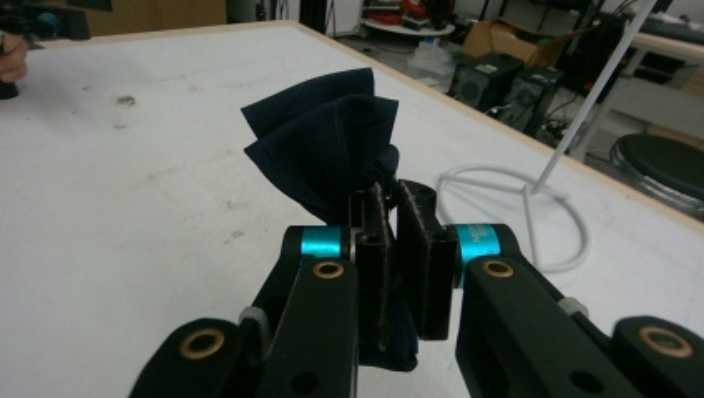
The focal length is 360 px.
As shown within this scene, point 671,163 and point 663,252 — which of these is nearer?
point 663,252

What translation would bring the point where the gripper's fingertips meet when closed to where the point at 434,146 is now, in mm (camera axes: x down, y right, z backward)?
(-67, 82, -283)

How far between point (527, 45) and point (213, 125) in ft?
7.753

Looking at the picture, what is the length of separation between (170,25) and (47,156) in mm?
1760

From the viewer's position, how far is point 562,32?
8.437ft

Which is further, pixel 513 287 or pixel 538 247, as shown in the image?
pixel 538 247

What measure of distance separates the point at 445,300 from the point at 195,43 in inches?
22.82

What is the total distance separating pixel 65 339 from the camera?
0.190m

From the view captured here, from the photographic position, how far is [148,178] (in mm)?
295

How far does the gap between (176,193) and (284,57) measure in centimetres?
33.4

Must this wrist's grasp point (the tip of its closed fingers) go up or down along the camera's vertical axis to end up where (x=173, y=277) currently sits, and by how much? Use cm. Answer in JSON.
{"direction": "down", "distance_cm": 4.1}

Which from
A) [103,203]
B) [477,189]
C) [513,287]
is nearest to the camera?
[513,287]

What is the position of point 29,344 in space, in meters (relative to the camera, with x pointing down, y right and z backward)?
(0.075, -0.167, -0.186)

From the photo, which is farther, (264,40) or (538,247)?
(264,40)

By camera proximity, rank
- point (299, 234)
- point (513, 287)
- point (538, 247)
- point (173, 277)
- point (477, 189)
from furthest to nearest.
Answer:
point (477, 189) > point (538, 247) > point (173, 277) > point (299, 234) > point (513, 287)

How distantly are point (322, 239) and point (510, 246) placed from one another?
0.044 m

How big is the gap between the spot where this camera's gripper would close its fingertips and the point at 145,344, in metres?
0.162

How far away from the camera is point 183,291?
22.1 centimetres

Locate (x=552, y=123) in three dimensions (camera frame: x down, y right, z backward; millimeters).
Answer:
(-418, 1099, -1957)

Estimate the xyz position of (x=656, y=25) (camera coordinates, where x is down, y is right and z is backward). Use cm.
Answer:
(-55.8, 97.8, -114.6)

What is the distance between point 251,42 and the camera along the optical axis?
1.882ft

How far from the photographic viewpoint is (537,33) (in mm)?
2407

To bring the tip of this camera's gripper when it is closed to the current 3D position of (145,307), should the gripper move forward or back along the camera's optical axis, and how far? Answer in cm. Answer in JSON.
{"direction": "forward", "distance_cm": 9.7}

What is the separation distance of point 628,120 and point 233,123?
1874 mm

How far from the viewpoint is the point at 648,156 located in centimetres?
94.7

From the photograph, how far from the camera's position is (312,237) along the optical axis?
88 mm

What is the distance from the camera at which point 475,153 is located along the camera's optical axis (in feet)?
1.300
